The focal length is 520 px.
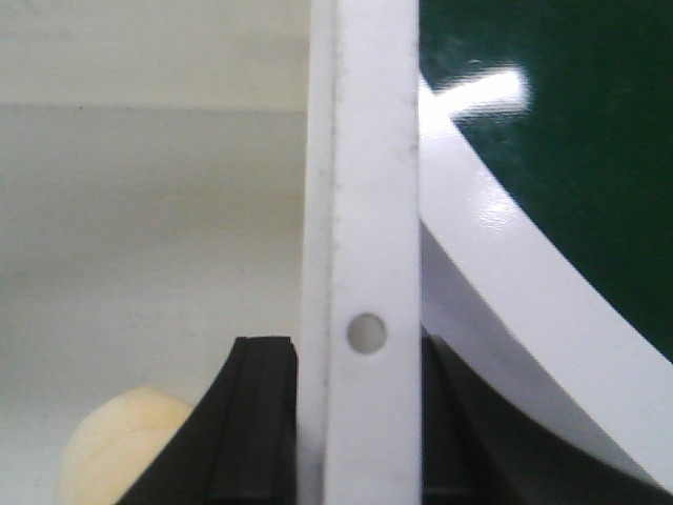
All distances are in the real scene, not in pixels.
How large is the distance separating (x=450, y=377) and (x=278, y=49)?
18.6 centimetres

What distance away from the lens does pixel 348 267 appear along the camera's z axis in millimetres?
80

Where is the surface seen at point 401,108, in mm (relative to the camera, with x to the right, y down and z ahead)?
(11, -22, 89)

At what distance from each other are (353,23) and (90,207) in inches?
11.17

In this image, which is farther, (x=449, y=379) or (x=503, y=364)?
(x=503, y=364)

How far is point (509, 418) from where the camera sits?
83mm

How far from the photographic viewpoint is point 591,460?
7.2 centimetres

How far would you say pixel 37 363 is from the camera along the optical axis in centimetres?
30.0

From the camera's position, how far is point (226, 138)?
1.067 ft

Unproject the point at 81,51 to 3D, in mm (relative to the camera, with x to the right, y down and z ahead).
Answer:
(-127, -92, 263)

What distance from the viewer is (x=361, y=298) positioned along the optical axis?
0.08 metres

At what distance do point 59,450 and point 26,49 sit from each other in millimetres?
205

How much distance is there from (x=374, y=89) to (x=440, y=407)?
5.6 centimetres

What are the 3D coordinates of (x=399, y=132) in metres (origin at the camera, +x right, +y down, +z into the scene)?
(0.011, -0.017, 0.087)

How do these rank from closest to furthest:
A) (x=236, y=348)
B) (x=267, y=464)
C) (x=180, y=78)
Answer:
(x=267, y=464), (x=236, y=348), (x=180, y=78)

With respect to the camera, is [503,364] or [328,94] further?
[503,364]

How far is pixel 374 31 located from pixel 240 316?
9.16 inches

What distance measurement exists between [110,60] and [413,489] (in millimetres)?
270

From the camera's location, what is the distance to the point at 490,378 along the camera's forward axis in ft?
0.68

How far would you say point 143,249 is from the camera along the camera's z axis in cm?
31.7

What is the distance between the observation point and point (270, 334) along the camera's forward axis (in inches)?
11.71

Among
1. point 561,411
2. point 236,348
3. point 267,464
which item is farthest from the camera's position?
point 561,411

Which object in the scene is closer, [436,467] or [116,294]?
[436,467]
